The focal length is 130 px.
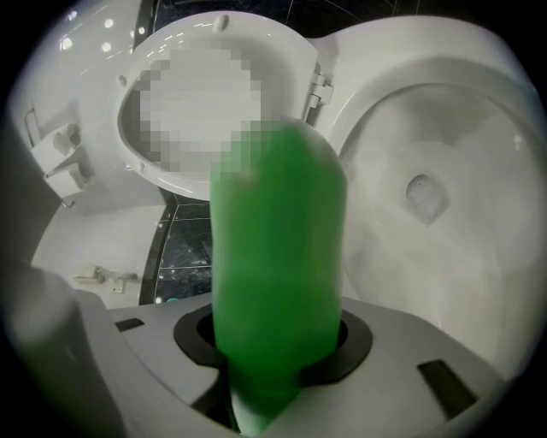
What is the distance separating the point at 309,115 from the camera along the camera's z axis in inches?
7.04

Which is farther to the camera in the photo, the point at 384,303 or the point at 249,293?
the point at 384,303

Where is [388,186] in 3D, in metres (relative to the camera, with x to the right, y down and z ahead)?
(0.234, -0.071, 0.209)

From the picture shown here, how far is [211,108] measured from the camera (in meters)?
0.175

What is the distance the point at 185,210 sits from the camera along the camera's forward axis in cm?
55.0

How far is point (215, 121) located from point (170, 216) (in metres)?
0.525

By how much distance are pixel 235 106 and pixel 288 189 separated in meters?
0.235

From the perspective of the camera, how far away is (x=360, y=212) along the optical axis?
0.249 meters

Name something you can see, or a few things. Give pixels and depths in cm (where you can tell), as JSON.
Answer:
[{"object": "bowl", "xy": [461, 256]}, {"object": "bottle", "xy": [278, 275], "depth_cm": 5.1}]

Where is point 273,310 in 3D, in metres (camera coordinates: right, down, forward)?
(-0.001, 0.038, 0.049)

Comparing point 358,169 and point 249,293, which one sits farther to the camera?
point 358,169

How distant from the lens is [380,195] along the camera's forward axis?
0.223m

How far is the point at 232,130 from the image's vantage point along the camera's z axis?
205mm

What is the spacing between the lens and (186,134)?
20.7 cm

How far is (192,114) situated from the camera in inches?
7.03

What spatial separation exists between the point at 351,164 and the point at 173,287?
601mm

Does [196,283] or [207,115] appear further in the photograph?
[196,283]

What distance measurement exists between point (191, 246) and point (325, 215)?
1.737 feet
